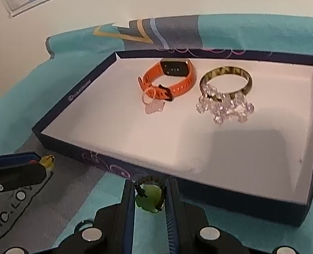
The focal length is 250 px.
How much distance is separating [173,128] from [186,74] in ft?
0.30

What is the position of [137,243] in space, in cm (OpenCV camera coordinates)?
(-1.4, 8.9, 17.5)

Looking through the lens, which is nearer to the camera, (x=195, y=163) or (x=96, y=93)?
(x=195, y=163)

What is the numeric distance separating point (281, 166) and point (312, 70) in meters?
0.13

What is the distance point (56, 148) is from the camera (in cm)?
27.2

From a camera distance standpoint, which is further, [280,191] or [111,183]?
[111,183]

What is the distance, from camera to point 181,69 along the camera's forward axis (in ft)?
1.03

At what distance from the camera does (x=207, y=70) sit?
12.01 inches

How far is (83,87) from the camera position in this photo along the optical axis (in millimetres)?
341

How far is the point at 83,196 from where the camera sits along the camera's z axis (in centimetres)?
22.5

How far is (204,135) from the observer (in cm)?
23.6

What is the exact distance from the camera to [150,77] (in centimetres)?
32.8

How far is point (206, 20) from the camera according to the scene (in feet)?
1.17

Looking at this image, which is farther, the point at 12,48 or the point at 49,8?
the point at 12,48

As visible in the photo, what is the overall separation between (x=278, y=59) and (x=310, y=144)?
115 millimetres

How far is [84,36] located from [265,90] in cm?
41.0

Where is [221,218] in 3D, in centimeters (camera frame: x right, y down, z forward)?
(4.8, 6.7, 17.1)
